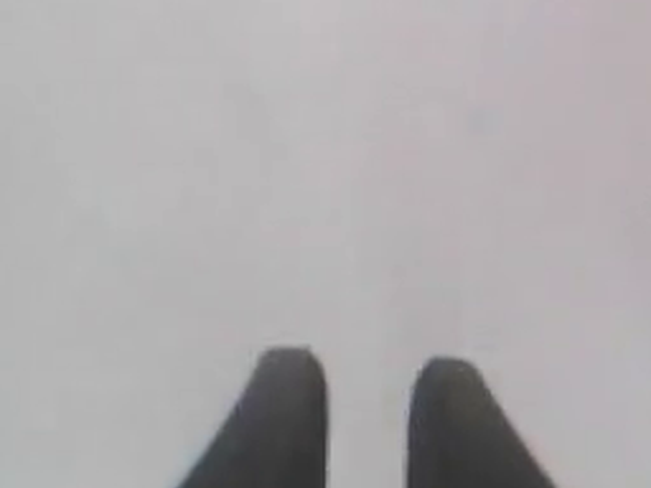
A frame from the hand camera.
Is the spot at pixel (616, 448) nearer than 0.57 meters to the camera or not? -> Yes
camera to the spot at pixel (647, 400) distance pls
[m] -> I'd estimate 0.331 meters.
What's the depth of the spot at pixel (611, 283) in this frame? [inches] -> Roughly 13.2 inches from the viewpoint.
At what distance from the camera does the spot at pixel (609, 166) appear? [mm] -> Somewhere near 348 millimeters.
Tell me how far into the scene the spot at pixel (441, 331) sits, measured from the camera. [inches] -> Its depth is about 12.2 inches.
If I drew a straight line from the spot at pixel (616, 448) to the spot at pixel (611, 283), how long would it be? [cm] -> Approximately 4.3 centimeters.
